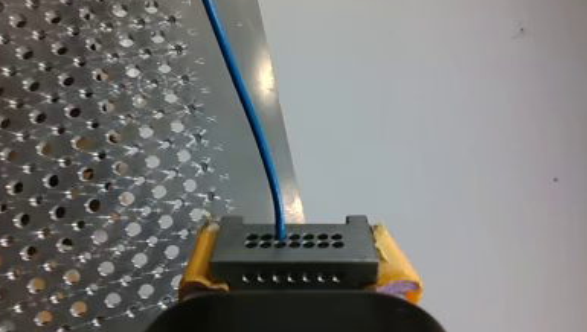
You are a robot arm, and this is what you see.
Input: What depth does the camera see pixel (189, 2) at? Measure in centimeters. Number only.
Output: 31.3
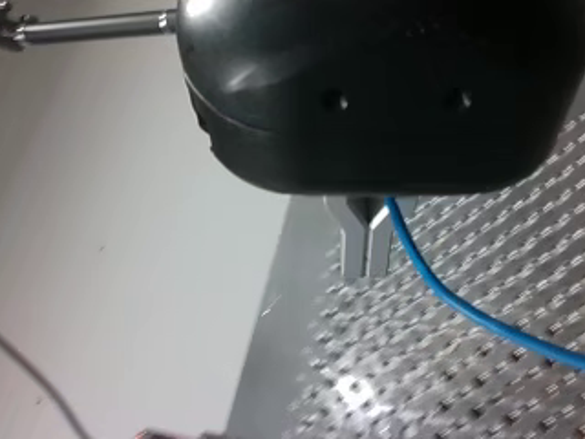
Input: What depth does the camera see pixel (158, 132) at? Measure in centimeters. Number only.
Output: 149.8
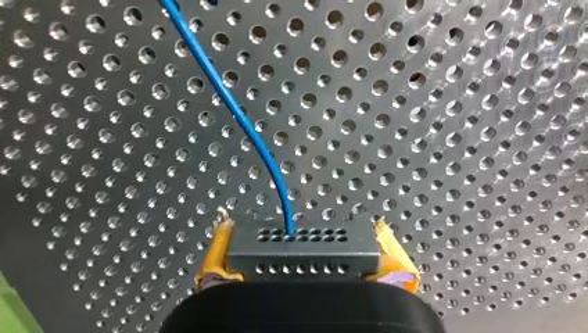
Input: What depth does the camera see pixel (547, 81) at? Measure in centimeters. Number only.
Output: 23.3
